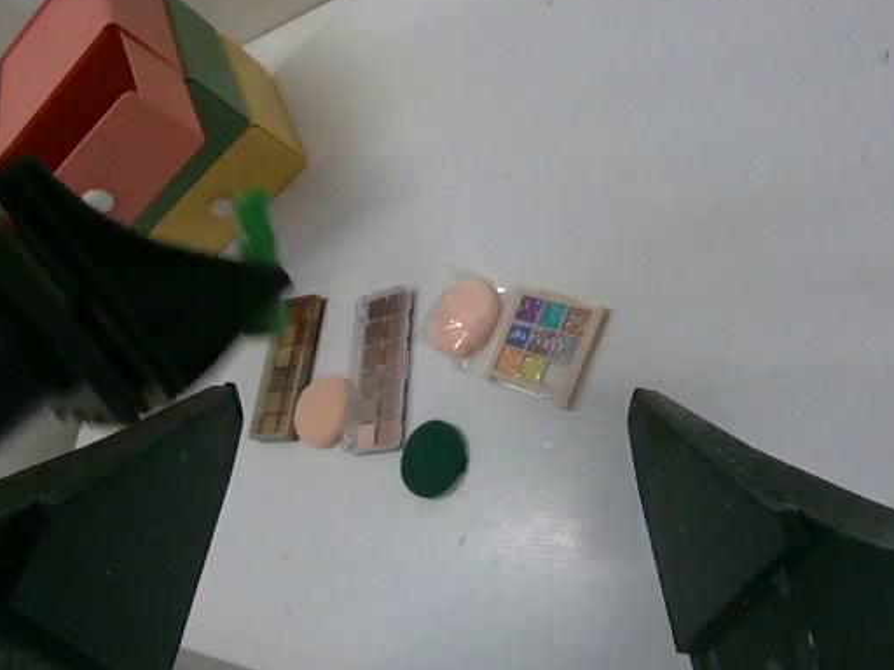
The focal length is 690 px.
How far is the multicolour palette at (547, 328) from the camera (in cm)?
45.3
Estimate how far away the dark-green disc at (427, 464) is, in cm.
47.8
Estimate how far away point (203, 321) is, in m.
0.262
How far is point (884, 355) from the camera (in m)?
0.335
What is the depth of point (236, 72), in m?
0.704
